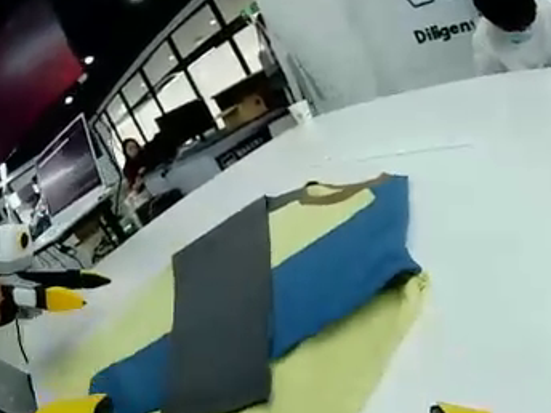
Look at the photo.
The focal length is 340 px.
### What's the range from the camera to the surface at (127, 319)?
about 32.8 centimeters

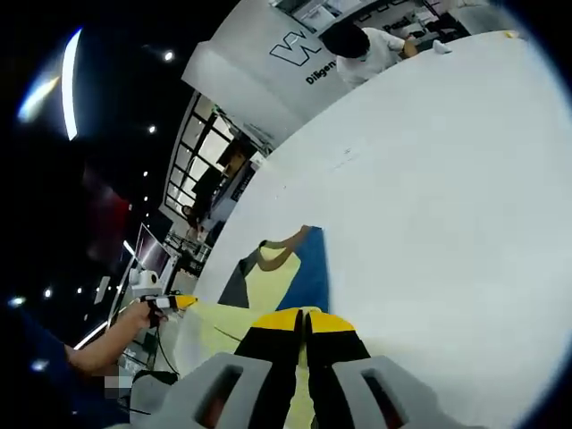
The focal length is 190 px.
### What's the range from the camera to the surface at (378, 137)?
about 22.8 centimeters

